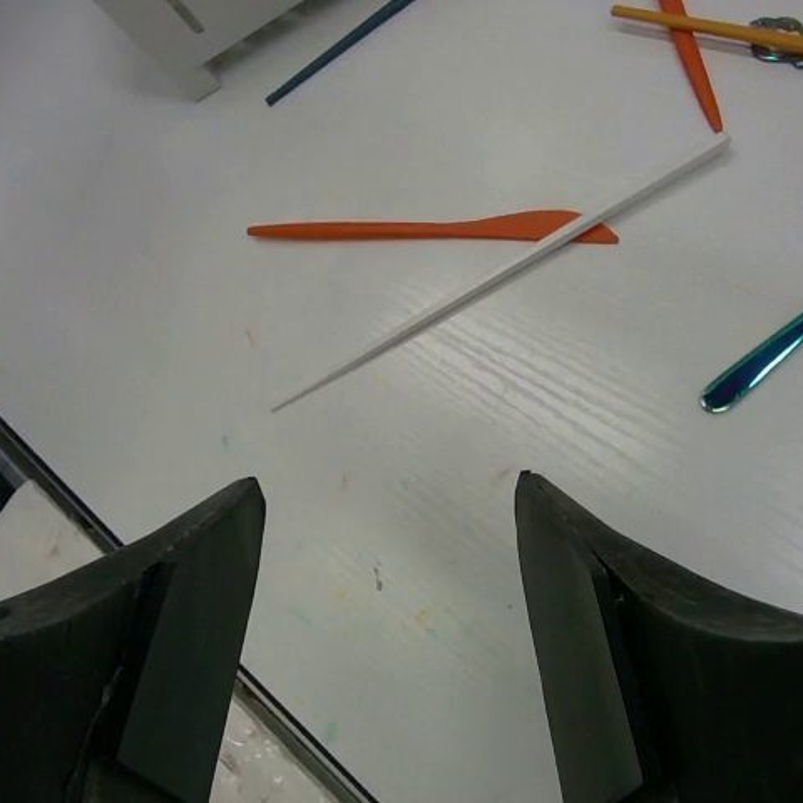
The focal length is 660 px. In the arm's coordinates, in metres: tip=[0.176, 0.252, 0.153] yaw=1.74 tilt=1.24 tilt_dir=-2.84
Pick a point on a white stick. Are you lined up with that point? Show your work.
White stick: pixel (509, 273)
Spot straight below the gripper: (522, 553)
Gap right in the image ≈ 0.005 m
Gap up in the image ≈ 0.120 m
Image right, in the arm's axes = (cos(yaw), sin(yaw)) = (cos(1.74), sin(1.74)) = (-0.168, 0.986)
Image up, in the arm's axes = (-sin(yaw), cos(yaw)) = (-0.986, -0.168)
Move = gap right × image right + gap up × image up = 0.005 × (-0.168, 0.986) + 0.120 × (-0.986, -0.168) = (-0.119, -0.015) m
New position = tip + move = (0.176, 0.252) + (-0.119, -0.015) = (0.057, 0.237) m
Distance to move = √((-0.119)² + (-0.015)²) = 0.120 m
Lined up (within 0.02 m)? 0.120 ≥ 0.02, so no
